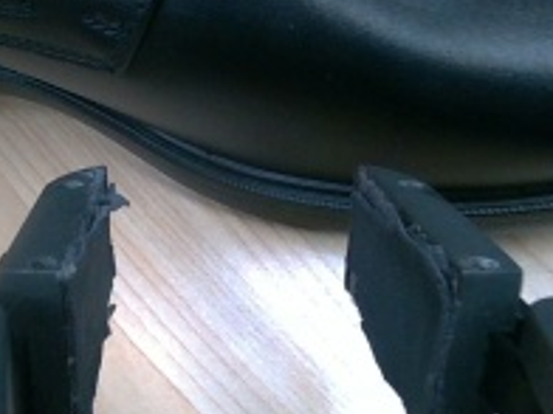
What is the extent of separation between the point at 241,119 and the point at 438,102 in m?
0.046

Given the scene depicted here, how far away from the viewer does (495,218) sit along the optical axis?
148mm

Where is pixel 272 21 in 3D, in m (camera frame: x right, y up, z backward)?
(-0.001, 0.036, -0.117)

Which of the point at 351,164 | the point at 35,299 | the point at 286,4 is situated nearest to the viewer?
the point at 35,299

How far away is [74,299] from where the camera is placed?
7.1cm

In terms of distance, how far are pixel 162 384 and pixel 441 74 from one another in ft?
0.315

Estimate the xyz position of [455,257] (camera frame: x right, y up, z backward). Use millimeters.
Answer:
(21, -6, -77)

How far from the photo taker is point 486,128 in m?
0.125

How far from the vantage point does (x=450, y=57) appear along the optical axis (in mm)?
118

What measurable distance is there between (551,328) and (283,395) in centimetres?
9.1

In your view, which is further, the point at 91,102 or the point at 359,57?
the point at 91,102

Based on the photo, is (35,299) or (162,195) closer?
(35,299)

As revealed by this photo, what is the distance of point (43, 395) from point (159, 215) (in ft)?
0.326

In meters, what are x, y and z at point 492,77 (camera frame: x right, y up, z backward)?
(0.039, 0.024, -0.118)

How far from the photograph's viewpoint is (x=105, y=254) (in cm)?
8.8

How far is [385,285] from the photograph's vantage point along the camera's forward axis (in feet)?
0.300

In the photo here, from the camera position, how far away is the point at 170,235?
0.549ft

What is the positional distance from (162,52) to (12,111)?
0.074 meters

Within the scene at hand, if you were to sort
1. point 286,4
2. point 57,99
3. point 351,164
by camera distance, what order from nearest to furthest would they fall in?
point 286,4, point 351,164, point 57,99

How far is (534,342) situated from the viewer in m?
0.072

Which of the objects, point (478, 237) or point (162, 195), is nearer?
point (478, 237)

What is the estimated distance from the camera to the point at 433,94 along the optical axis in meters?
0.120

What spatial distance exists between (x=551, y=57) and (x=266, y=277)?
8.2 centimetres
